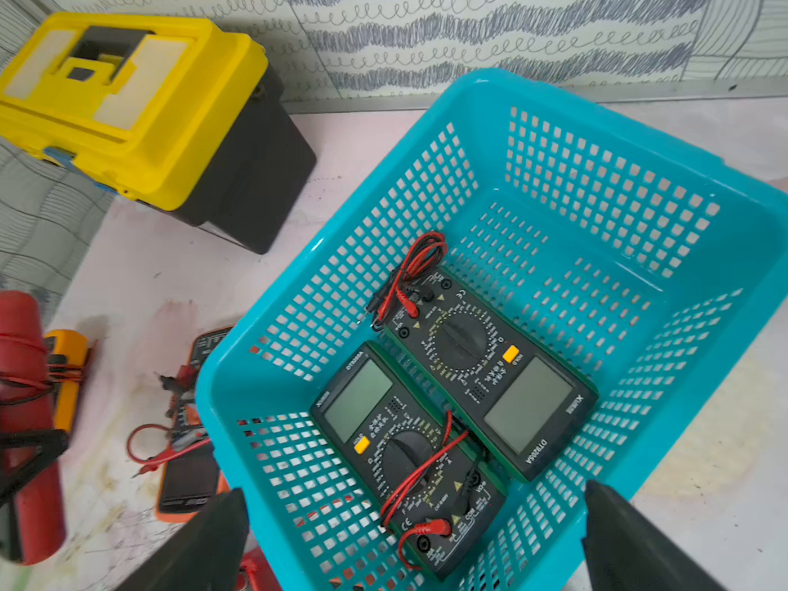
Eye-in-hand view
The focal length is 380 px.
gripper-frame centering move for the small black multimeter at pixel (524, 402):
Right by 8.7cm; down by 11.2cm.
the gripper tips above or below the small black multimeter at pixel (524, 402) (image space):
Below.
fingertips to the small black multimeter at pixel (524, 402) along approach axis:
16.4cm.
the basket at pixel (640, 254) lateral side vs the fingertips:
Right.
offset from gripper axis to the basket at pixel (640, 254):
Right by 18.6cm; down by 2.3cm.
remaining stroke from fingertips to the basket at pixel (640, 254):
22.7cm.
